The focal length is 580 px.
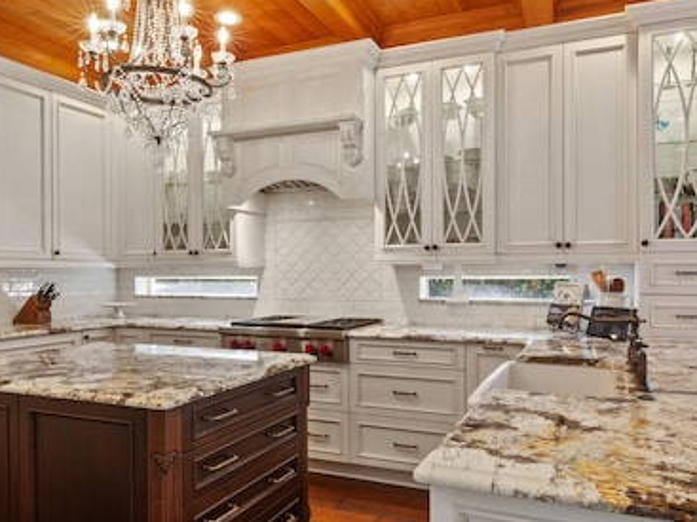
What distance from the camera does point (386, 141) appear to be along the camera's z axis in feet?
12.4

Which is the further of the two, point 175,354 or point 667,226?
point 667,226

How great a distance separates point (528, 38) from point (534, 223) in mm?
1081

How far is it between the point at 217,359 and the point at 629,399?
146cm

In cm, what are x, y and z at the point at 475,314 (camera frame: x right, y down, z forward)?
(84, 35, 381)

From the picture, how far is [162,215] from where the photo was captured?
446 cm

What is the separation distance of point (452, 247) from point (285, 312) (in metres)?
1.44

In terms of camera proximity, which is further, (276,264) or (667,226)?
(276,264)

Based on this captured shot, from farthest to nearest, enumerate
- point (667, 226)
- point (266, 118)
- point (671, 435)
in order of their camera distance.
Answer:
point (266, 118)
point (667, 226)
point (671, 435)

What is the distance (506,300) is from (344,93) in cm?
169

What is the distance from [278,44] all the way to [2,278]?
2.55 meters

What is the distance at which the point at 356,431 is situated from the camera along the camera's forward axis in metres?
3.48

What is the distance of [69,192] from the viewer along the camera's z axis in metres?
4.29

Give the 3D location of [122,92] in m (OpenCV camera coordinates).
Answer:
(-0.90, -0.67, 2.37)

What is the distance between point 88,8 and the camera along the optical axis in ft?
11.6

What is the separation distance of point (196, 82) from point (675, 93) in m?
2.45

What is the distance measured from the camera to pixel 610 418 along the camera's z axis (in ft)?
4.36

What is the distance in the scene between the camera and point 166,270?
4831 mm

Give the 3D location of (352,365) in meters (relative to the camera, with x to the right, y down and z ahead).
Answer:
(0.02, 0.63, 3.50)

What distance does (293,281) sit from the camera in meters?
4.34

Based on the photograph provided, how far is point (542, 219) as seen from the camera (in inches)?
133

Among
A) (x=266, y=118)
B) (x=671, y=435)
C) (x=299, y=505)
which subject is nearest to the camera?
(x=671, y=435)
